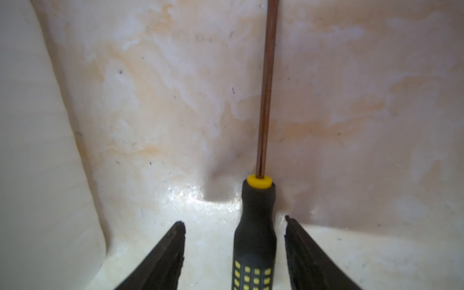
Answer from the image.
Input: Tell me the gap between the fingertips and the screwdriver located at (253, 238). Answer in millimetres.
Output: Approximately 13mm
